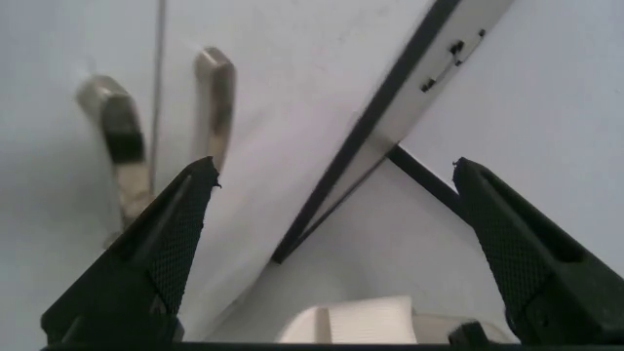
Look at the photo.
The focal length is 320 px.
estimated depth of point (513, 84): 86.5 centimetres.
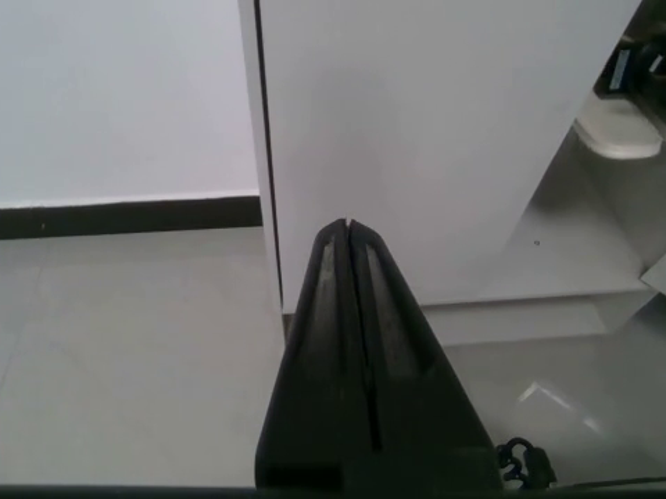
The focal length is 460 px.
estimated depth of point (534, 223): 56.8 centimetres.
